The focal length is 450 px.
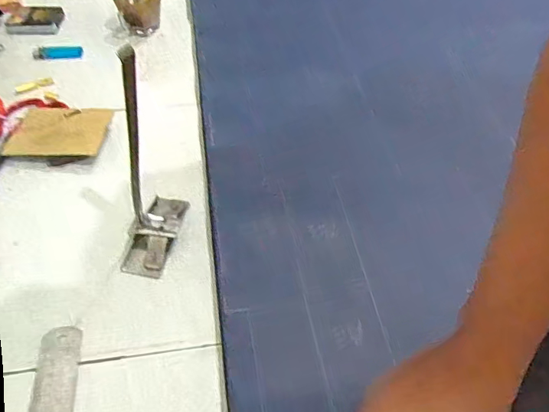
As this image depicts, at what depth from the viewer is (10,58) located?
0.76 meters

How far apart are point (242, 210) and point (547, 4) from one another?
1.08 metres

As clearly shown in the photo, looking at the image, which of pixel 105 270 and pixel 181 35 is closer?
pixel 105 270

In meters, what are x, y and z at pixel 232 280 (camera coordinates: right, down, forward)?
(-0.049, 0.087, 0.529)

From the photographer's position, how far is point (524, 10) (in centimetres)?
118.0

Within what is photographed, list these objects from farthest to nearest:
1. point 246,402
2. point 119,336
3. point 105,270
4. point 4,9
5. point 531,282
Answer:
point 4,9 > point 105,270 > point 119,336 > point 246,402 > point 531,282

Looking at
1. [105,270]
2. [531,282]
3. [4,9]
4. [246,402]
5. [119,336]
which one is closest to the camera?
[531,282]

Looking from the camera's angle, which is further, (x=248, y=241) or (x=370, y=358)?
(x=248, y=241)

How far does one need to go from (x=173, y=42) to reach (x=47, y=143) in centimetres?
32.9

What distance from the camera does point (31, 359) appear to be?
449 mm

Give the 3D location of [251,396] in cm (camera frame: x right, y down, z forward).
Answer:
(-2.2, 18.1, 43.2)

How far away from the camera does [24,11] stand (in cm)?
82.4

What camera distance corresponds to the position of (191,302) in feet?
1.64

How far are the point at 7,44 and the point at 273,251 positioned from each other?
2.016 ft

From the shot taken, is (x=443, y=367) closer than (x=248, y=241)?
Yes

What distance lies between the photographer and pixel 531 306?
0.920 feet

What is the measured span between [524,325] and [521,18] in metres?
1.16

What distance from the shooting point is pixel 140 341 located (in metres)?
0.47

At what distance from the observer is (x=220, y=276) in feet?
1.73

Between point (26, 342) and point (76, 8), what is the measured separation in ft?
2.12

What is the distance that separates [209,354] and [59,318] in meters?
0.17

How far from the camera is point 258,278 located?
53.8 centimetres

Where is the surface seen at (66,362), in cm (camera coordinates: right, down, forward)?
(-20.6, 15.5, 44.9)
